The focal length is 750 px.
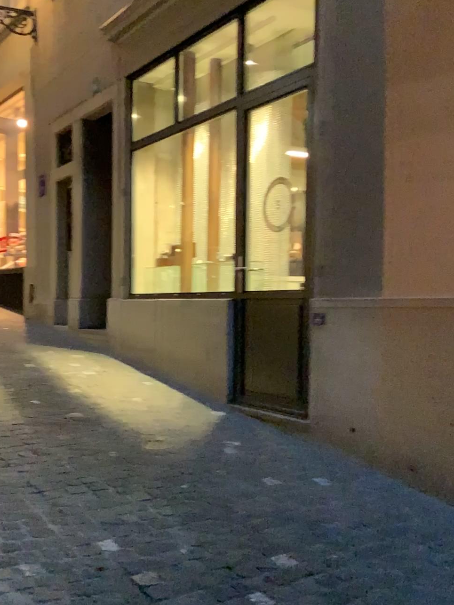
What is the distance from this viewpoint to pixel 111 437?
4.70 m

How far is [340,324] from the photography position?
4.72 metres

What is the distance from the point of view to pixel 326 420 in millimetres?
4838

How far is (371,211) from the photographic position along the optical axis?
4.49m

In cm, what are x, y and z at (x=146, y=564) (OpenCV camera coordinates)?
(-33, 109, 306)

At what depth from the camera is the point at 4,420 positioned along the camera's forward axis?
490 centimetres

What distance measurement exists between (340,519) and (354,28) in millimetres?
2924

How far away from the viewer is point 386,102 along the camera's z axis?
173 inches

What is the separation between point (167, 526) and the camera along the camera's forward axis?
3.45m

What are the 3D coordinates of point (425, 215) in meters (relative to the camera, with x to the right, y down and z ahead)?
(1.08, -0.47, 4.13)

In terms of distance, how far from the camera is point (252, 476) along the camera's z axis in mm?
4162

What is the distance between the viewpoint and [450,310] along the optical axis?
3.97 meters

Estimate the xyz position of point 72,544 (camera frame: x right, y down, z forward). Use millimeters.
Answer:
(-669, 1042, 3187)
